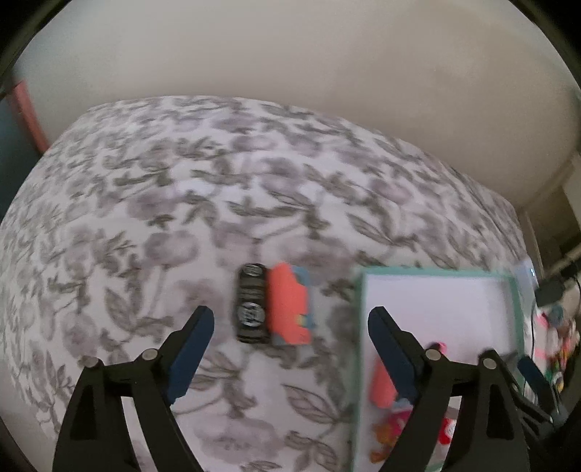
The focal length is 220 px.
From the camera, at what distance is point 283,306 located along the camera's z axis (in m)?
0.169

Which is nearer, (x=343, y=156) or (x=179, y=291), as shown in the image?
(x=179, y=291)

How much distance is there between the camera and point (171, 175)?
0.856ft

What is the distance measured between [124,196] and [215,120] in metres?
0.198

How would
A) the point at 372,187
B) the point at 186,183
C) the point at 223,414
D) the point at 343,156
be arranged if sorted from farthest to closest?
the point at 343,156 → the point at 372,187 → the point at 186,183 → the point at 223,414

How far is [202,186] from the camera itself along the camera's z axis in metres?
0.252

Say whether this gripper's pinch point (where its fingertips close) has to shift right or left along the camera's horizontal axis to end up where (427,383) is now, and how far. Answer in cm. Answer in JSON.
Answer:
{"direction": "right", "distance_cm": 4.7}

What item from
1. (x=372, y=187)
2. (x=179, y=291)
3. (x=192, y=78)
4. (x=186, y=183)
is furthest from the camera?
(x=192, y=78)

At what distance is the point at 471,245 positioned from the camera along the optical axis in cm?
25.4

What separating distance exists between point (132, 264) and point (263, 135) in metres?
0.257

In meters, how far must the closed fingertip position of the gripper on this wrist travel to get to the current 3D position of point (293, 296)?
0.048

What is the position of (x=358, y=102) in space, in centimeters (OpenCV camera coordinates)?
(13.2, -28.4, 34.7)

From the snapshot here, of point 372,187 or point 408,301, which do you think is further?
point 372,187

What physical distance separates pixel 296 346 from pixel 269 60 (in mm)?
465

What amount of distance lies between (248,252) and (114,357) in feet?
0.614

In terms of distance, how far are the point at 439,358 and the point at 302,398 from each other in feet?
0.474

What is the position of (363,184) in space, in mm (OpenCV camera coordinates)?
(99, -87, 280)

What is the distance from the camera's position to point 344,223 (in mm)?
248

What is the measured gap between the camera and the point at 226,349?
18.0cm

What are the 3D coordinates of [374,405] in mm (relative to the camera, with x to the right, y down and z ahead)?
(80, 148, 163)

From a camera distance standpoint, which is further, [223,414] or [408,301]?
[408,301]

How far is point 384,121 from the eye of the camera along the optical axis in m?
0.363

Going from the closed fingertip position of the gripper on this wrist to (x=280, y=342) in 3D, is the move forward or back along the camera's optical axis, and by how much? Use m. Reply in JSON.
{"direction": "forward", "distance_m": 0.036}

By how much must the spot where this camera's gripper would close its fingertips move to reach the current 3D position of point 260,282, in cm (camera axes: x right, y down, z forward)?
(-2.4, -0.7, 5.7)

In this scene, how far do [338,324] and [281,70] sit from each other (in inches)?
17.09

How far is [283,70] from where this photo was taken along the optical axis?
0.323 meters

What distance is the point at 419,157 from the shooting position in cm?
33.3
